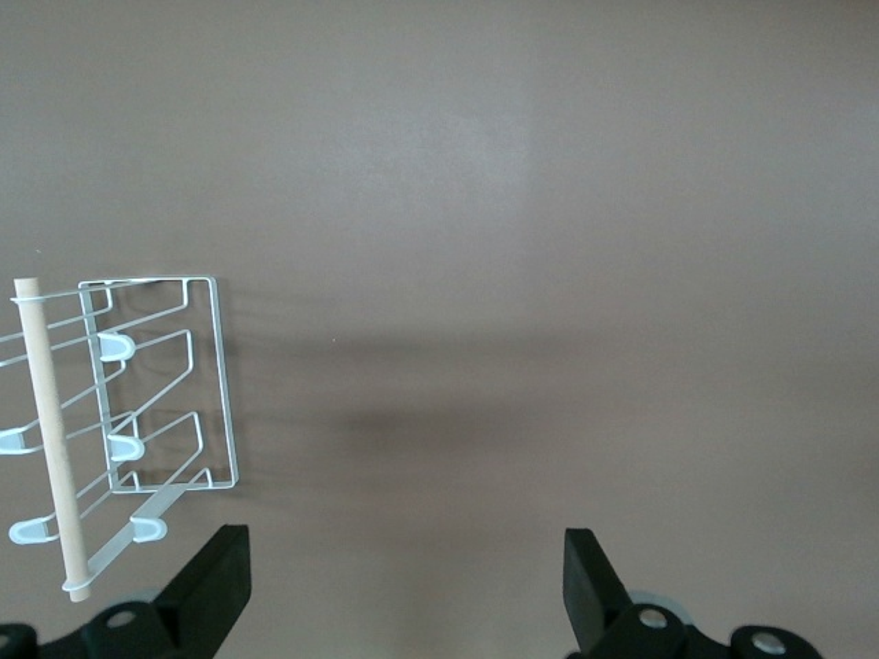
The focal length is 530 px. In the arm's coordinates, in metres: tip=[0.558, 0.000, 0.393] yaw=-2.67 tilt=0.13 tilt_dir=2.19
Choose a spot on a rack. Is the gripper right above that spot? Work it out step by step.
Rack: pixel (154, 397)
Going straight down, the gripper lands at: (425, 313)
Gap right in the picture ≈ -0.262 m
Gap up in the picture ≈ -0.066 m
Picture right, in the arm's axes = (cos(yaw), sin(yaw)) = (cos(-2.67), sin(-2.67)) = (-0.891, -0.454)
Picture up, in the arm's axes = (-sin(yaw), cos(yaw)) = (0.454, -0.891)
Move = gap right × picture right + gap up × picture up = -0.262 × (-0.891, -0.454) + (-0.066) × (0.454, -0.891) = (0.203, 0.178) m
Goal = tip + move = (0.558, 0.000) + (0.203, 0.178) = (0.761, 0.178) m
Distance to move = √(0.203² + 0.178²) = 0.270 m
Lined up (within 0.02 m)? 0.270 ≥ 0.02, so no
